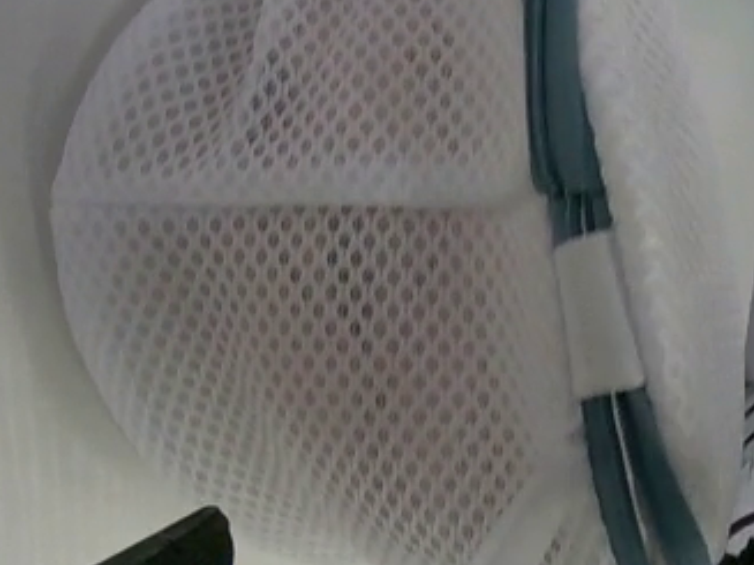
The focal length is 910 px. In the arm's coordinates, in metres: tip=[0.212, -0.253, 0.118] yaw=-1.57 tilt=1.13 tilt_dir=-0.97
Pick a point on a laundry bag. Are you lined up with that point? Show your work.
Laundry bag: at (397, 266)
Going straight down, the gripper lands at: (432, 507)
Offset right in the image ~ 0.000 m
Offset up in the image ~ 0.041 m
Image right, in the arm's axes = (cos(yaw), sin(yaw)) = (cos(-1.57), sin(-1.57)) = (0.001, -1.000)
Image up, in the arm's axes = (-sin(yaw), cos(yaw)) = (1.000, 0.001)
Move = offset right * image right + offset up * image up = 0.000 * (0.001, -1.000) + 0.041 * (1.000, 0.001) = (0.041, 0.000) m
Goal = tip + move = (0.212, -0.253) + (0.041, 0.000) = (0.253, -0.253) m
Distance to move = sqrt(0.041**2 + 0.000**2) = 0.041 m
Lined up (within 0.02 m)? 0.041 >= 0.02, so no
